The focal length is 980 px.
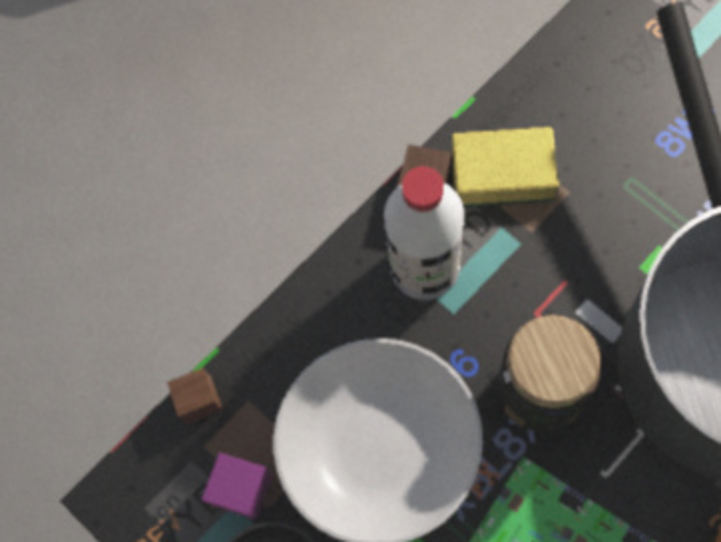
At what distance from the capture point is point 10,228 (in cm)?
179.4

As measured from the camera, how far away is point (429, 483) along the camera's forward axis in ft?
2.579

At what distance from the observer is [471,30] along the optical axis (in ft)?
6.135

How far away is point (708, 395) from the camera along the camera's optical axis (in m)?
0.798

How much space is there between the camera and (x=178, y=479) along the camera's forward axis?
81.1 cm

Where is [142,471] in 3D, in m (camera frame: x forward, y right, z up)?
(0.816, -0.178, -0.164)

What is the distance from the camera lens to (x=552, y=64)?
92.0 cm

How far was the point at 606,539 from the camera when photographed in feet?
2.476

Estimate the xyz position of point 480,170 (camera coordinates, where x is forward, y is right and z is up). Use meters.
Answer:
(0.852, 0.105, 0.087)

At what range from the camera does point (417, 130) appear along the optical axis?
1805 millimetres

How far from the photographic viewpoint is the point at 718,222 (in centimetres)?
75.6
